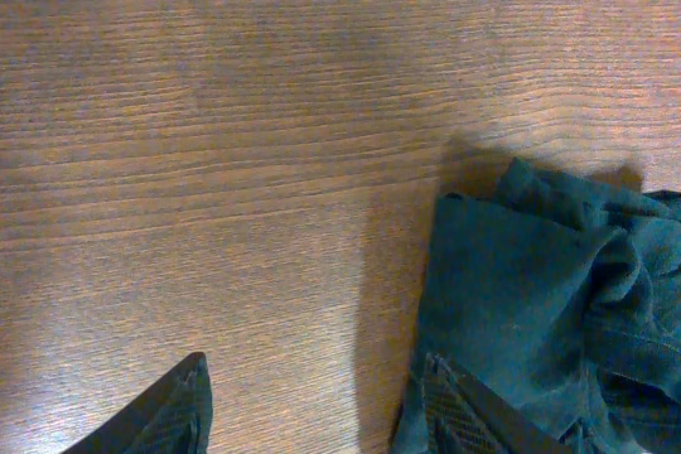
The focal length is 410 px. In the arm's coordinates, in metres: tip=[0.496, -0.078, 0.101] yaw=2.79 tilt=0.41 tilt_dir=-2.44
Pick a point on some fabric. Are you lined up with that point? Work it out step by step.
Fabric: pixel (569, 260)
Where the gripper would land: (270, 274)
Error right in the image ~ 0.124 m
Error up in the image ~ 0.013 m
Image right, in the arm's axes = (cos(yaw), sin(yaw)) = (cos(2.79), sin(2.79)) = (-0.939, 0.344)
Image up, in the arm's axes = (-sin(yaw), cos(yaw)) = (-0.344, -0.939)
Move = error right * image right + error up * image up = 0.124 * (-0.939, 0.344) + 0.013 * (-0.344, -0.939) = (-0.121, 0.030) m
Goal = tip + move = (0.496, -0.078) + (-0.121, 0.030) = (0.375, -0.048) m
Distance to move = sqrt((-0.121)**2 + 0.030**2) = 0.125 m
Lined up (within 0.02 m)? 0.125 >= 0.02, so no
